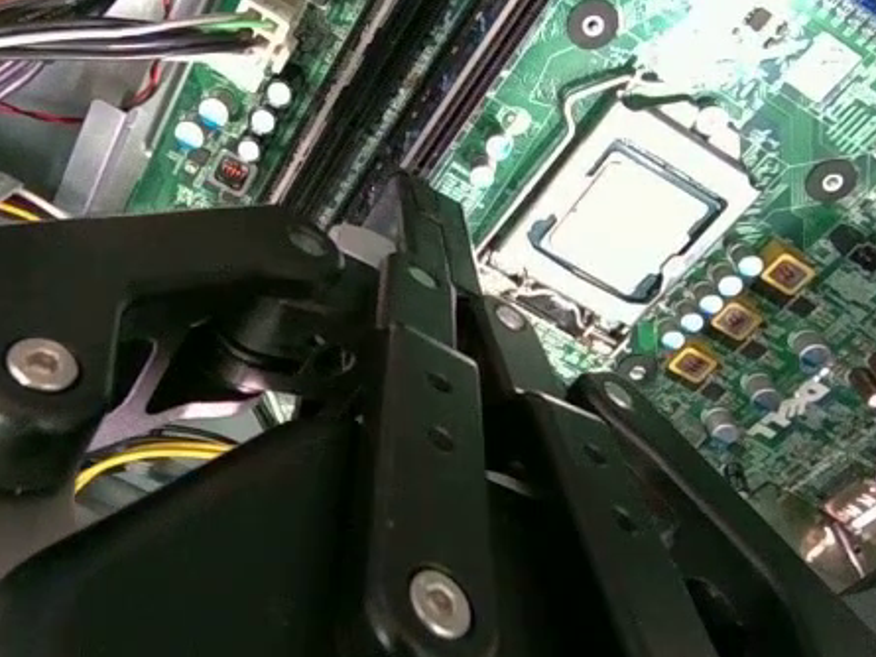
Edge to edge, the square metal processor socket near (640, 199) spans 5 centimetres.
